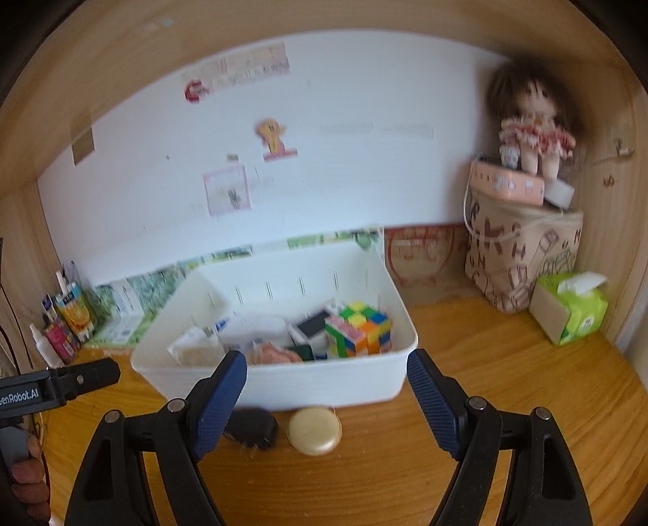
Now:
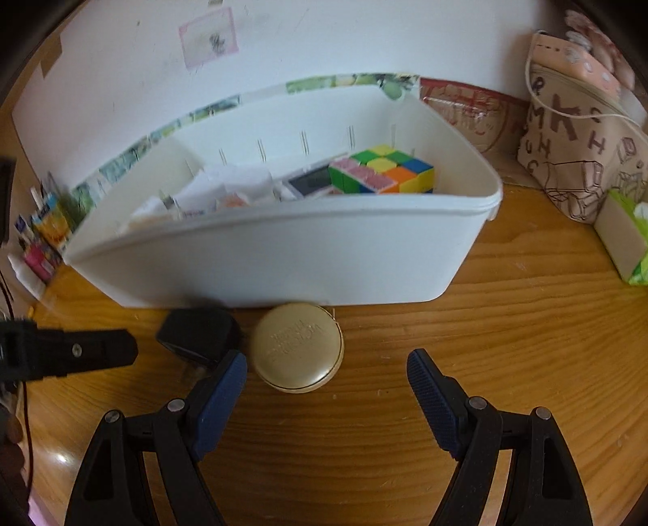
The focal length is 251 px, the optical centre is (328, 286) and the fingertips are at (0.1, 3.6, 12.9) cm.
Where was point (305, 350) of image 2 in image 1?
[319, 432]
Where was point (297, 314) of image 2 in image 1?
[313, 413]
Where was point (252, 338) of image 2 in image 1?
[288, 428]
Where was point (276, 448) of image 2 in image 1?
[305, 487]
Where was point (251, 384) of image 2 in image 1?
[287, 454]
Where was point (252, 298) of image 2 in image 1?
[284, 406]
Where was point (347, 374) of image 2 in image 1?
[344, 442]
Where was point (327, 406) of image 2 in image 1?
[334, 460]
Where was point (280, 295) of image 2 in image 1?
[300, 403]
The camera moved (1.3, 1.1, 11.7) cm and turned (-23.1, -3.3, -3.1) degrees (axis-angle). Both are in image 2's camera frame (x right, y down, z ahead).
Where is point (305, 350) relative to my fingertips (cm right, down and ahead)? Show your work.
In image 1: (319, 432)
Lens distortion: too large to triangulate
Depth by eye ≈ 12.9 cm
Right of the camera = (x - centre x) · depth / focal length = (305 - 328) · 12.9 / 251 = -1.2 cm
Down from the camera = (y - centre y) · depth / focal length = (350 - 286) · 12.9 / 251 = 3.3 cm
From the fingertips = (right, down, depth) - fingertips = (-1.2, 3.3, 12.9) - (0.1, 3.6, 12.9) = (-1.3, -0.3, 0.0) cm
If I closed now, would that point be between the fingertips? yes
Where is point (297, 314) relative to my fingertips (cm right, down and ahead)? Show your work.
In image 1: (313, 413)
Lens distortion: too large to triangulate
Depth by eye ≈ 14.2 cm
Right of the camera = (x - centre x) · depth / focal length = (297 - 328) · 14.2 / 251 = -1.8 cm
Down from the camera = (y - centre y) · depth / focal length = (314 - 286) · 14.2 / 251 = 1.6 cm
From the fingertips = (right, down, depth) - fingertips = (-1.8, 1.6, 14.2) - (0.1, 3.6, 12.9) = (-1.9, -2.0, 1.3) cm
If I closed now, would that point be between the fingertips? no
